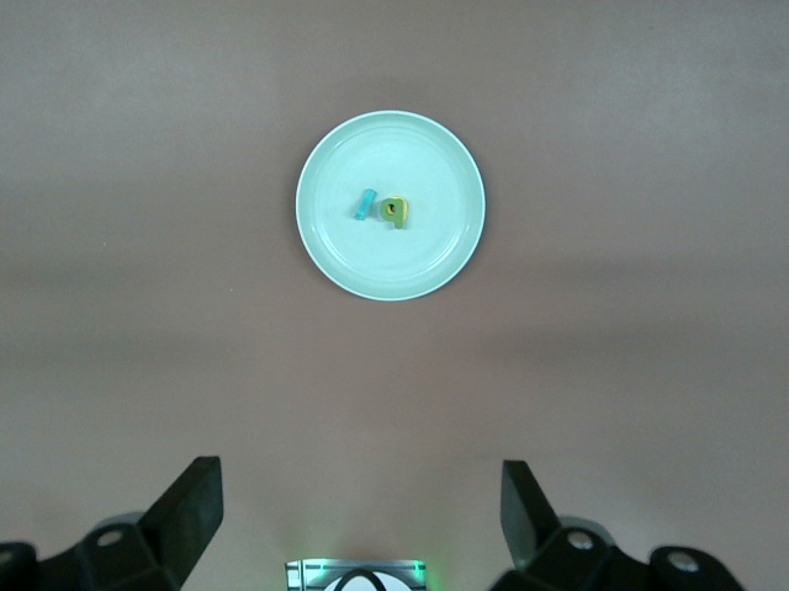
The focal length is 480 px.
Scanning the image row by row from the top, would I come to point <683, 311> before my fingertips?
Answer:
yes
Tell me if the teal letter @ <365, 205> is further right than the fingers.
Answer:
no
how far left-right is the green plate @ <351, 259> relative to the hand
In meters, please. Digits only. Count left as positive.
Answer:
+0.04
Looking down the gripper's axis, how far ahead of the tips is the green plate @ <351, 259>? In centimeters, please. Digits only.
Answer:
38
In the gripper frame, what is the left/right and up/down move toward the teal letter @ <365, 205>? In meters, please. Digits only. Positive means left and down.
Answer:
+0.02, -0.12
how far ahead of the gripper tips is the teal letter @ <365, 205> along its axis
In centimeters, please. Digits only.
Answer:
36
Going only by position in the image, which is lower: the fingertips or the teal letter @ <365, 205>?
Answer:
the fingertips
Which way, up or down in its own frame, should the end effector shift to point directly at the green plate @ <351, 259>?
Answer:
up
